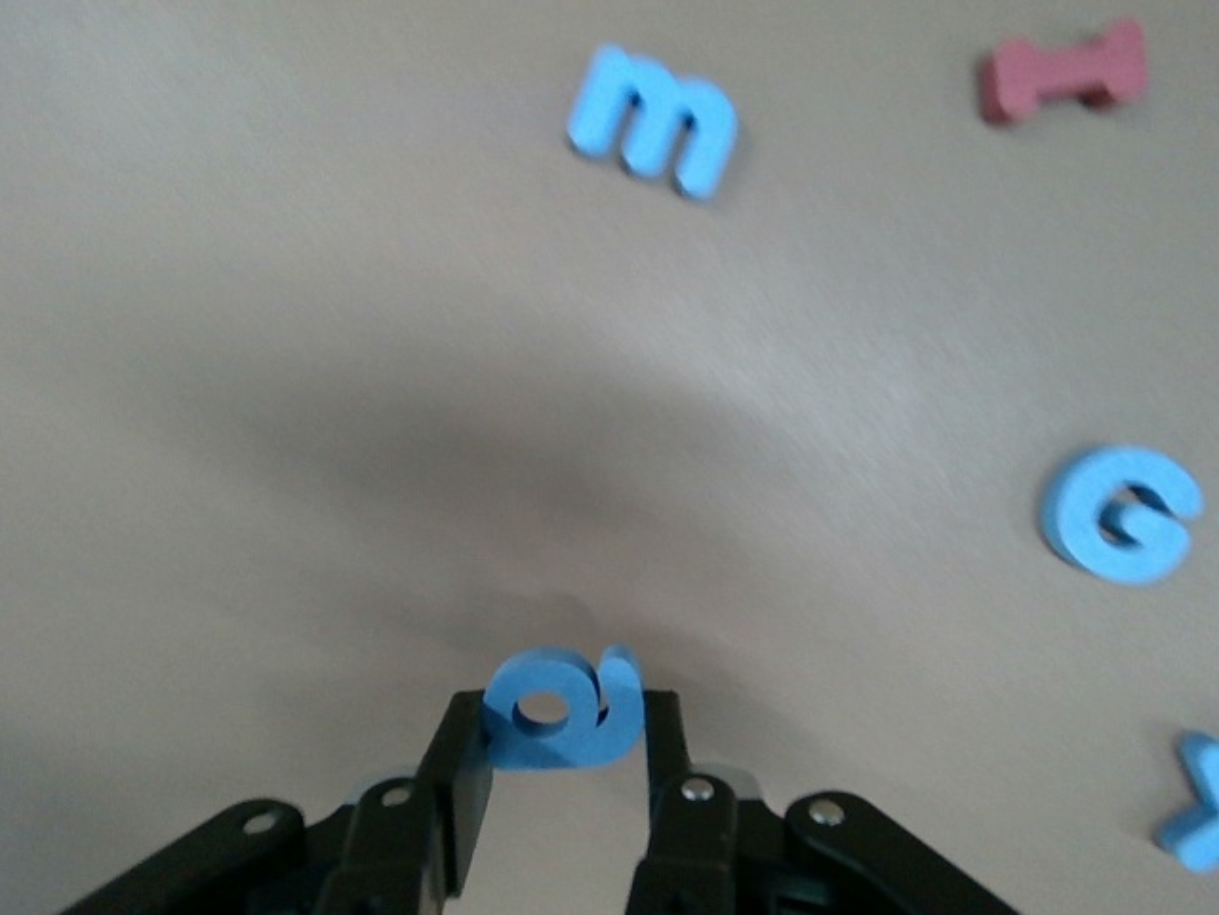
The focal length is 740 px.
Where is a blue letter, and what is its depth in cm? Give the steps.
Position in the image: (619, 81)
Edge pixels: (581, 92), (730, 151)
Size in the image = √((730 − 581)² + (151 − 92)²) = 160 px
Physical size ≈ 3.8 cm
Distance from the camera = focal length × physical size ÷ size in the image = 740 × 3.8 ÷ 160 = 17.6 cm
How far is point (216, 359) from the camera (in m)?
0.188
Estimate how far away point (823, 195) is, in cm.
17.8
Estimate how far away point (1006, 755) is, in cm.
18.5
